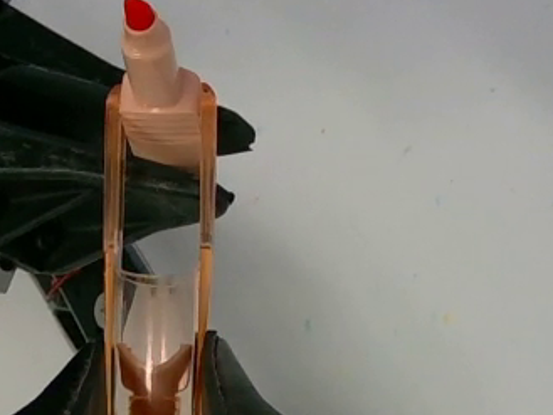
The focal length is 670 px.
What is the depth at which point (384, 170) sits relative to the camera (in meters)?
0.405

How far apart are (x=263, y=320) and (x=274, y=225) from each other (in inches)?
2.44

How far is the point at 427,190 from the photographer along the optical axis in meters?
0.388

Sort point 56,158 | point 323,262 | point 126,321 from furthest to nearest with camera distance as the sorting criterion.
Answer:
point 323,262 → point 56,158 → point 126,321

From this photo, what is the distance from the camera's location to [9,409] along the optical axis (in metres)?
0.564

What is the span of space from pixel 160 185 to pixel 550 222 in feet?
0.820

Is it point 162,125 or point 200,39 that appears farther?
point 200,39

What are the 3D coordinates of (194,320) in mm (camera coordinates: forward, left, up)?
(144, 18, -25)

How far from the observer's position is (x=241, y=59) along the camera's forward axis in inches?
18.74

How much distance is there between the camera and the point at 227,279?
1.491 ft

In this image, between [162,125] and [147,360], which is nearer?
[147,360]

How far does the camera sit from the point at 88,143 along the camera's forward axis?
0.193 m

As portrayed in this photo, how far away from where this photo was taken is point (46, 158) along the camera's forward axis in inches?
6.78

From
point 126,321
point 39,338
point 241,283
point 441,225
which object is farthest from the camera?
point 39,338

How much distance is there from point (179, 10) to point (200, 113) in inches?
15.37

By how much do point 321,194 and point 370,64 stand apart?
82 millimetres

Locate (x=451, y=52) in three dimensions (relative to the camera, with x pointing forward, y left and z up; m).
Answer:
(0.394, -0.095, 0.085)

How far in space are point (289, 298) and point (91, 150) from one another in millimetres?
265

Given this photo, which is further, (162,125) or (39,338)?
(39,338)

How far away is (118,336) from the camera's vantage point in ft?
0.466

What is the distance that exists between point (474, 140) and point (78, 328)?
337 millimetres

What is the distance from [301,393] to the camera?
1.347 ft

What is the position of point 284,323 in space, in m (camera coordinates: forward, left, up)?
(0.425, -0.005, -0.074)
